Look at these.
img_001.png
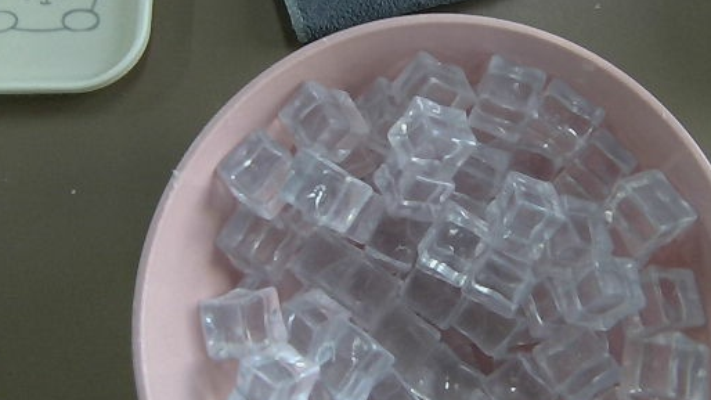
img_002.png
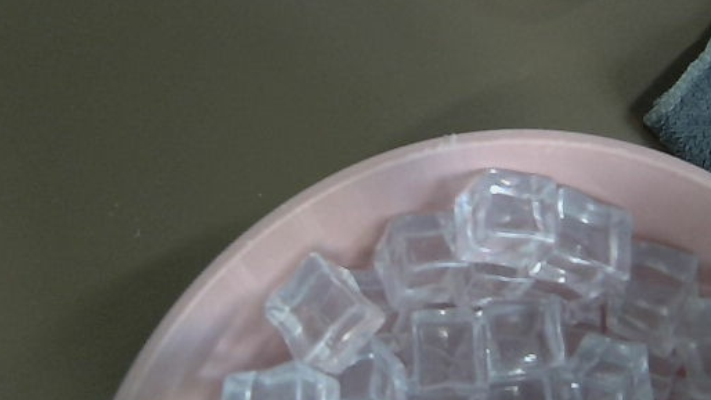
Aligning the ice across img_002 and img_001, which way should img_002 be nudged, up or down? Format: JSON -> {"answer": "up"}
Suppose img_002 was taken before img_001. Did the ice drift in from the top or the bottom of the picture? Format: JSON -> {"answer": "the bottom"}
